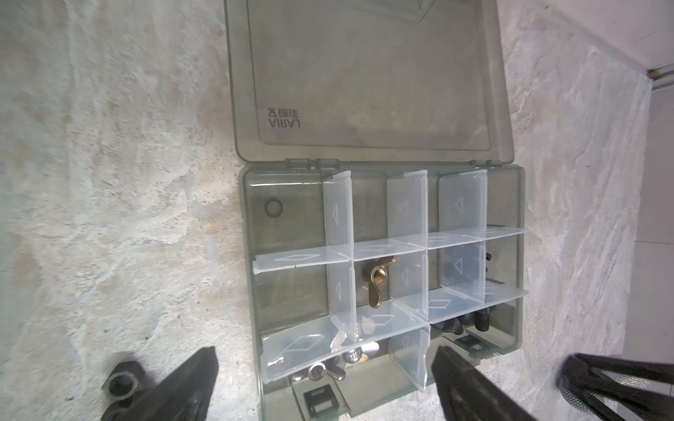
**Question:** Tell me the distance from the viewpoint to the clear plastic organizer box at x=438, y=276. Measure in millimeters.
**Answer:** 289

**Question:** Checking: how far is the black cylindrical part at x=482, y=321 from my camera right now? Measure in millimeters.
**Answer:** 299

